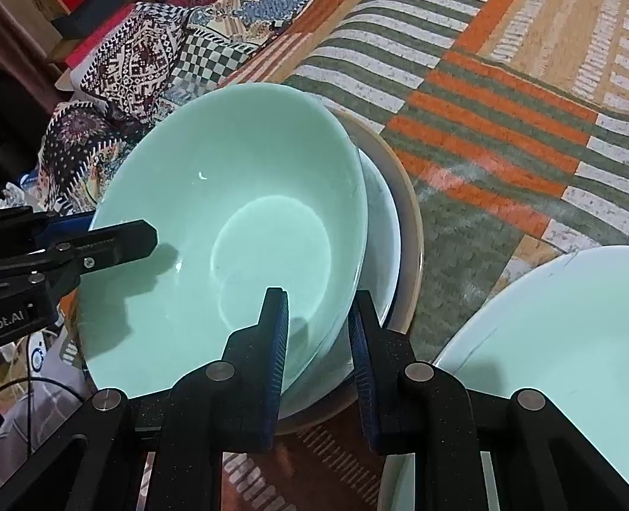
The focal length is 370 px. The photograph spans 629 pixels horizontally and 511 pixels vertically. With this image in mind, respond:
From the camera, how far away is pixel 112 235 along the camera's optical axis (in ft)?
0.489

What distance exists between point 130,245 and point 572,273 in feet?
0.641

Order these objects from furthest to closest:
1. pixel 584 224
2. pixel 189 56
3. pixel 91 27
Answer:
pixel 91 27 > pixel 189 56 > pixel 584 224

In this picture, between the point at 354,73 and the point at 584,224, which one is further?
the point at 354,73

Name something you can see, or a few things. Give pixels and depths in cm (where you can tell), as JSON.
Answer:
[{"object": "large mint-green bowl", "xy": [228, 235], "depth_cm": 18.0}, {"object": "pale green plate", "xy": [605, 354], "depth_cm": 12.2}, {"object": "brown-rimmed plate", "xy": [411, 229], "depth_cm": 14.8}, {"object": "white plate", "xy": [381, 211]}]

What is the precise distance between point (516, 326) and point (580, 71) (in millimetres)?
195

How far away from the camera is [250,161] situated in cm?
16.9

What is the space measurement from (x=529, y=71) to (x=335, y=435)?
0.254 m

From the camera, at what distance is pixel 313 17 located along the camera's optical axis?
345 mm

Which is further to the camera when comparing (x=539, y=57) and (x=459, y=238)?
(x=539, y=57)

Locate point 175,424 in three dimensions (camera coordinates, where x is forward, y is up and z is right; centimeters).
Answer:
(6.6, -3.5, -2.8)

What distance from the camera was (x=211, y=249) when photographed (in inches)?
7.12

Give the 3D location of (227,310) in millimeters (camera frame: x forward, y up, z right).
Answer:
(167, -26, -40)

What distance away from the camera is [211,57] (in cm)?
48.6

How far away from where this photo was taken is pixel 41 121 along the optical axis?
111.6cm

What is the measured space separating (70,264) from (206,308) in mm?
67

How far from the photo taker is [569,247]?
0.150 meters

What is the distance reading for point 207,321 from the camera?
0.549 ft
